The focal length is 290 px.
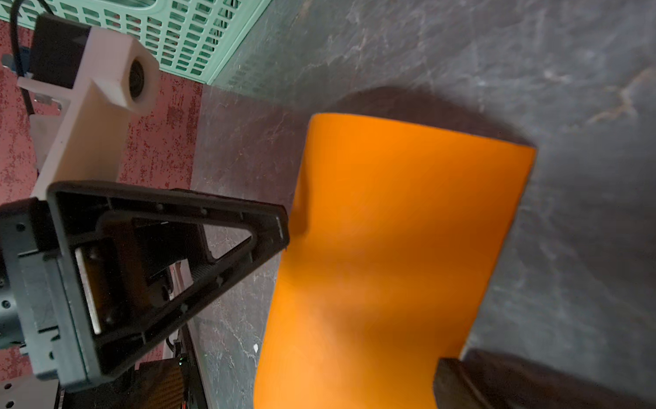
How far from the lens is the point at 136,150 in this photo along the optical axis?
57.3cm

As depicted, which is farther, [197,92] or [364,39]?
[197,92]

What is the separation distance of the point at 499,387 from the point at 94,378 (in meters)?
0.130

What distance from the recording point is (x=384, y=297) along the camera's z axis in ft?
0.338

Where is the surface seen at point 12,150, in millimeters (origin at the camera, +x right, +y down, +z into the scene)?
(-554, -89, 468)

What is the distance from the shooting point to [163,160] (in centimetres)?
60.5

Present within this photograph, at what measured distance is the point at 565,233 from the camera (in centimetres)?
8.0

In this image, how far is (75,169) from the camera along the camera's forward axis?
12.8 cm

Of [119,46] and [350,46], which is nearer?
[119,46]

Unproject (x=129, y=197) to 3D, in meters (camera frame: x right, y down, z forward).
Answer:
(-0.071, -0.002, 0.098)

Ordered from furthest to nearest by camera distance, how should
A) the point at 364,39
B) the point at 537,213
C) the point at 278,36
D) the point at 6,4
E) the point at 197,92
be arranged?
the point at 197,92, the point at 6,4, the point at 278,36, the point at 364,39, the point at 537,213

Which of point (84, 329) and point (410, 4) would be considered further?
point (410, 4)

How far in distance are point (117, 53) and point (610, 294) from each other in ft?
0.635

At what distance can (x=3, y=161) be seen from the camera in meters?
0.464

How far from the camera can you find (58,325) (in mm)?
97

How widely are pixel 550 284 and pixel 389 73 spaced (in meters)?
0.098

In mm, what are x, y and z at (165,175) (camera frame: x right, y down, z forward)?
(-356, -60, 613)

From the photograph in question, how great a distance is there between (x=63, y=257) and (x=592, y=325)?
0.496ft

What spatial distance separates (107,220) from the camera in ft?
0.318

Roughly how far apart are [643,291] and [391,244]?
5.7cm

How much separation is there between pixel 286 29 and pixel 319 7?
0.050m

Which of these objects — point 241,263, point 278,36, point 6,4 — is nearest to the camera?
point 241,263

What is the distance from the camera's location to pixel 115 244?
101 mm
